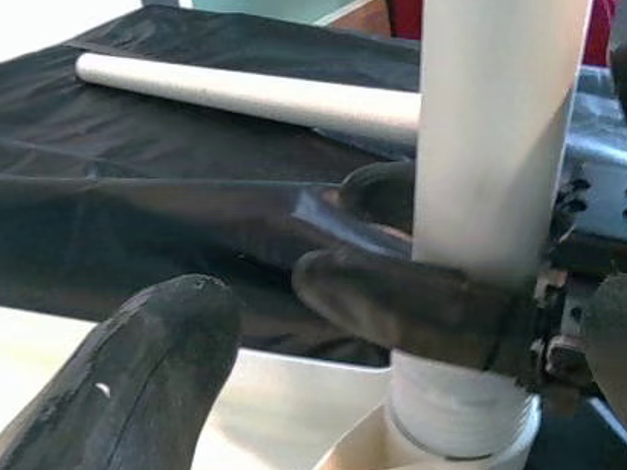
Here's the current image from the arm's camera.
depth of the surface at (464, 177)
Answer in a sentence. From where the picture was taken, the surface at (464, 177) is about 15.1 centimeters away.
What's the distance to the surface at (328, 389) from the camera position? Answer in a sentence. From the lens, the surface at (328, 389) is about 23.7 centimeters away.
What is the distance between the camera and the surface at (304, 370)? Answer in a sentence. The camera sees the surface at (304, 370) at a depth of 23.6 centimeters.
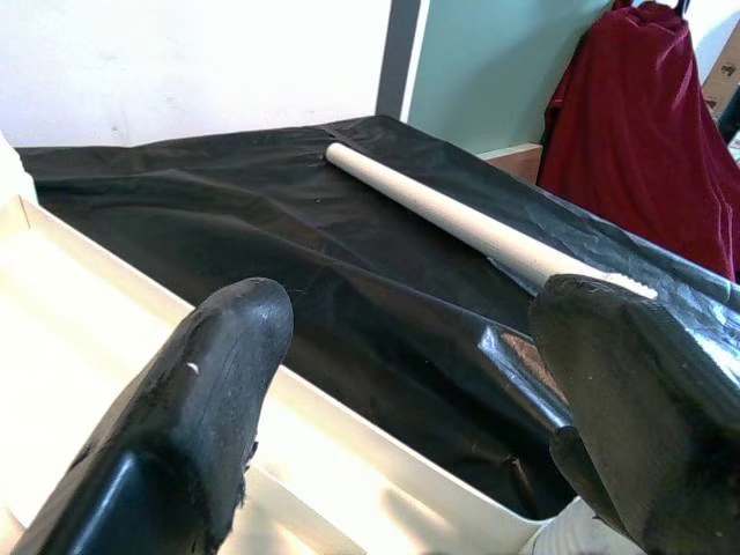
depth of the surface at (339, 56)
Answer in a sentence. From where the picture was taken, the surface at (339, 56) is about 68.3 centimeters away.
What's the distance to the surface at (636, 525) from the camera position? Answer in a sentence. From the lens, the surface at (636, 525) is about 6.9 centimeters away.
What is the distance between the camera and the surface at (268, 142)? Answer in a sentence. The camera sees the surface at (268, 142) at a depth of 63.8 centimeters.
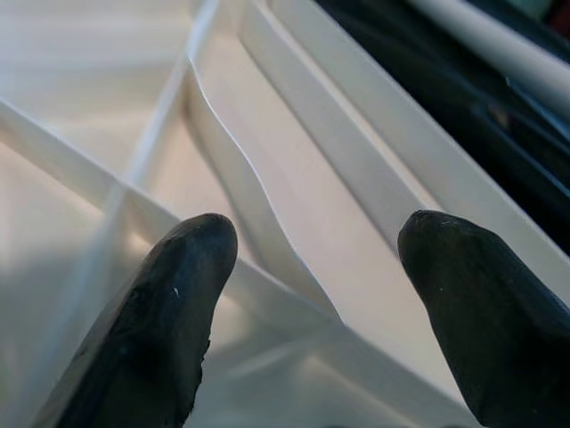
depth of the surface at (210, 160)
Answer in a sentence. From where the picture was taken, the surface at (210, 160) is about 17.3 centimeters away.
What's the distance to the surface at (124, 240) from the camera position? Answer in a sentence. From the lens, the surface at (124, 240) is about 12.8 centimeters away.
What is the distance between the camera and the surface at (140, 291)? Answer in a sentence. The camera sees the surface at (140, 291) at a depth of 6.3 centimeters.
